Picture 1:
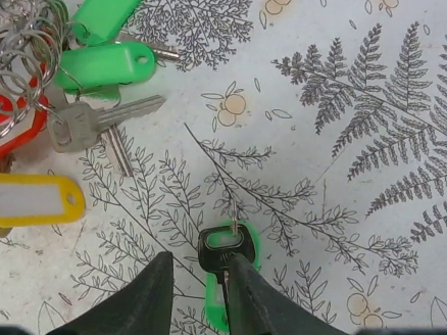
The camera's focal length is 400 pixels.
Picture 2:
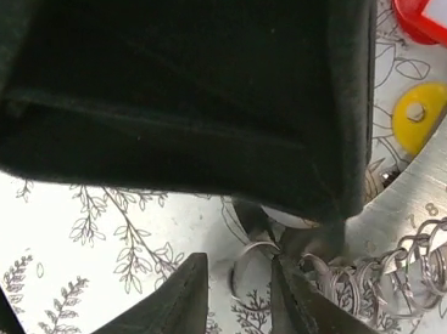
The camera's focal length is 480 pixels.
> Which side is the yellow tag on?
Right.
